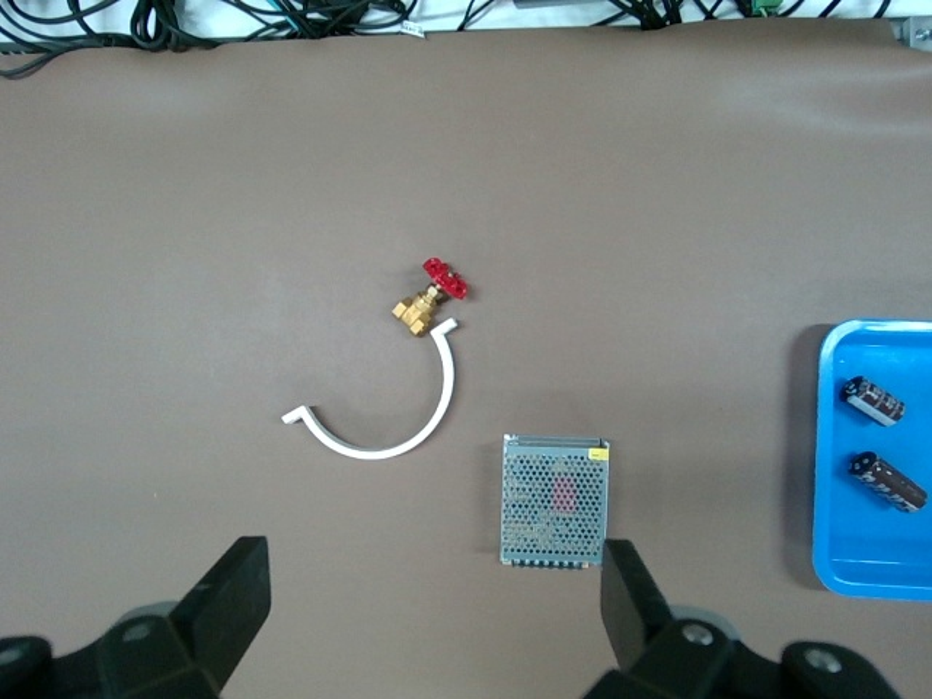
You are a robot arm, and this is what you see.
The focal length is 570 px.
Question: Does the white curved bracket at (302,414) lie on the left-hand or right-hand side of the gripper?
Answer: Going by the photo, left.

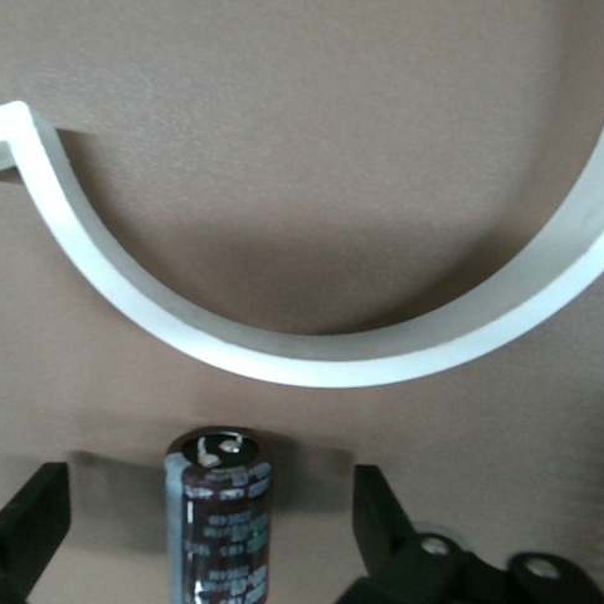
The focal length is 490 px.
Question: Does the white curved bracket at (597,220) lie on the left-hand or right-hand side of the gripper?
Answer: Going by the photo, right.

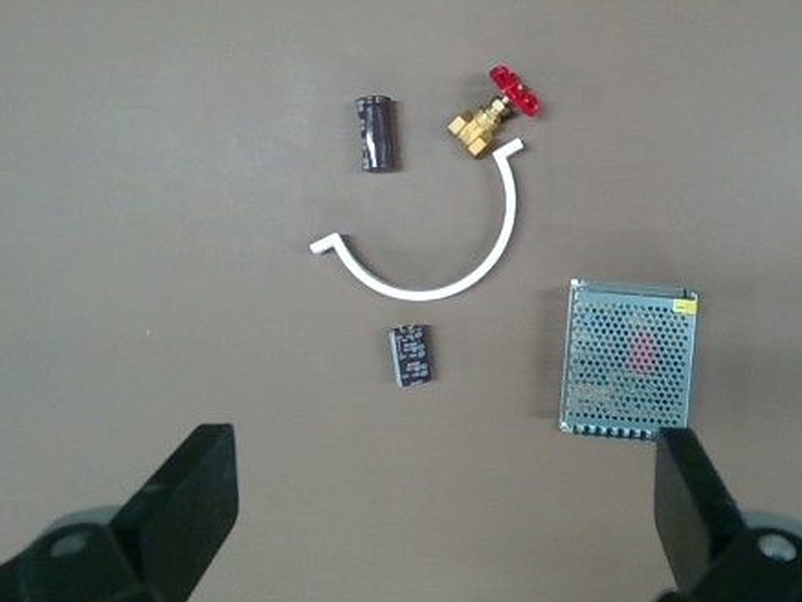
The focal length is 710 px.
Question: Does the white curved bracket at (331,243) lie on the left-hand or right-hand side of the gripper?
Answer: Going by the photo, left.

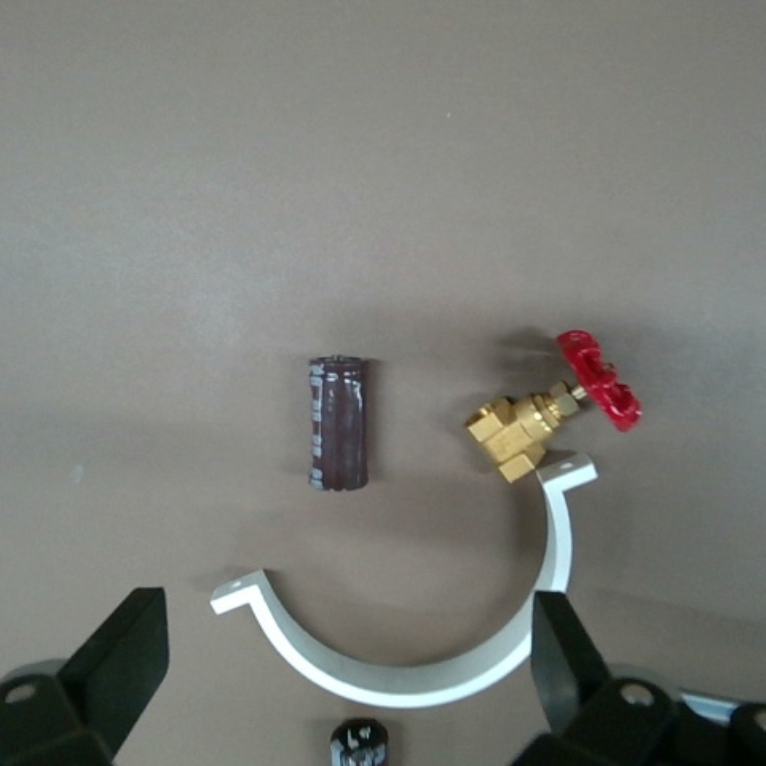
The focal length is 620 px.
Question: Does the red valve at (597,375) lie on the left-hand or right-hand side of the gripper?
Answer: Going by the photo, right.

